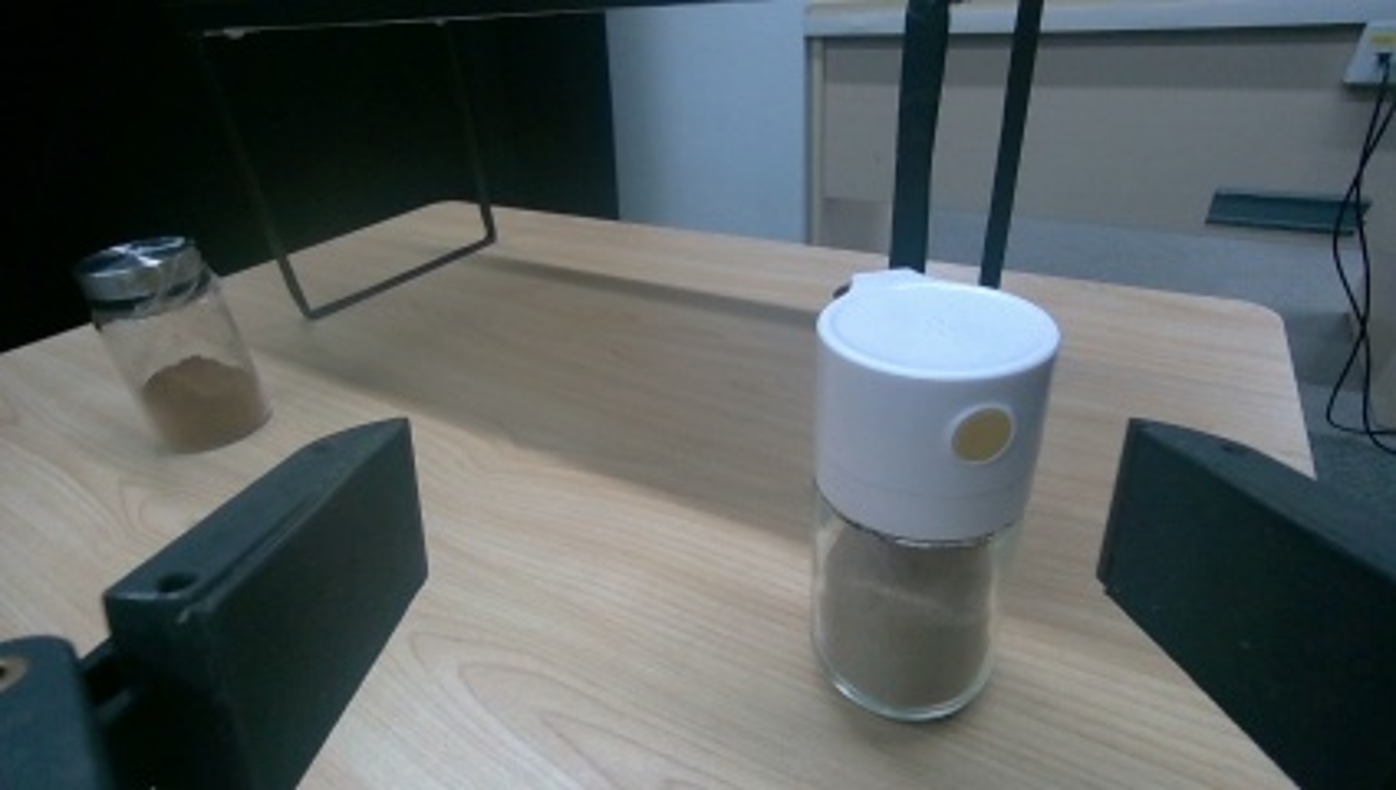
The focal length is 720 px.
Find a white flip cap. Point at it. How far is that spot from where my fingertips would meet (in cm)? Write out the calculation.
Where the fingertips would meet: pixel (753, 436), depth ≈ 11.2 cm
White flip cap: pixel (920, 528), depth ≈ 22.3 cm
Forward = object depth - fingertip depth = 22.3 - 11.2 = 11.1 cm
Right of the fingertips ≈ 6.1 cm
Down from the fingertips ≈ 3.5 cm
Straight-line distance = √(forward² + right² + down²) = √(11.1² + 6.1² + 3.5²) = 13.1 cm
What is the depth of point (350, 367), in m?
0.600
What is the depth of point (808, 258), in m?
0.761
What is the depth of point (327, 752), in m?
0.285
